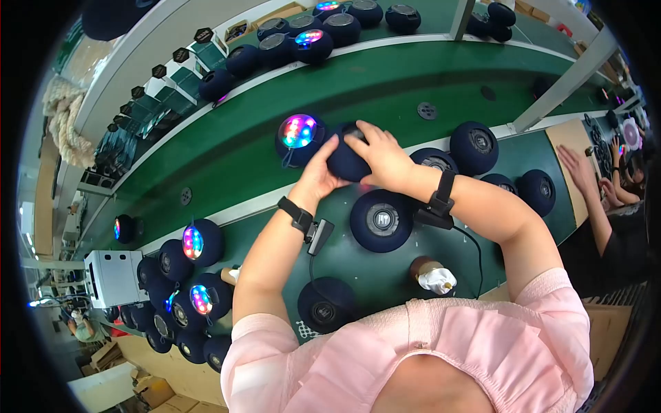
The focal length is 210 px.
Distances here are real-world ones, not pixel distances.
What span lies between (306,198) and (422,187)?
0.20 m

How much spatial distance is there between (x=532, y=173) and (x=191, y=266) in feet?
3.47

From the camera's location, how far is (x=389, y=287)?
473mm

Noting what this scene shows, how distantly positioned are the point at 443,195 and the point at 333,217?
29.4 cm

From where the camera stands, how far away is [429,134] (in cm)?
50.3

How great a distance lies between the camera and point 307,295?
0.42 meters

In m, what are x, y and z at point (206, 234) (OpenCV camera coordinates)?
(-0.402, 0.078, 0.544)

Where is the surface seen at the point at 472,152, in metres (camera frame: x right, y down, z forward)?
(0.309, -0.132, 0.410)

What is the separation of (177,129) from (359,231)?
827mm

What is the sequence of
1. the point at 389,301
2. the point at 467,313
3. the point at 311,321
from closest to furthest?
the point at 467,313 → the point at 311,321 → the point at 389,301

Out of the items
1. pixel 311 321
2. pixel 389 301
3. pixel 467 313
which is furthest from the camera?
pixel 389 301

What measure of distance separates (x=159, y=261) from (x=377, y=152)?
71.0 cm

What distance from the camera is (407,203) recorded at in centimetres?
42.2

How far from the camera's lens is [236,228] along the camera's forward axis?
54.9 cm

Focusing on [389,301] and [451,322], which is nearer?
[451,322]

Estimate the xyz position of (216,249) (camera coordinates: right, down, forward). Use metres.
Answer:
(-0.367, 0.120, 0.546)

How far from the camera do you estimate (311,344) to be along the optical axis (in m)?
0.20

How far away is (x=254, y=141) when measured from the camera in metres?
0.62

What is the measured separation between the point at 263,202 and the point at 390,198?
0.33m

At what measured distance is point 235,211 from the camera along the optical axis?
553 millimetres

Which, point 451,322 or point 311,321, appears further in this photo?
point 311,321

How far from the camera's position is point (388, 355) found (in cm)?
19.0
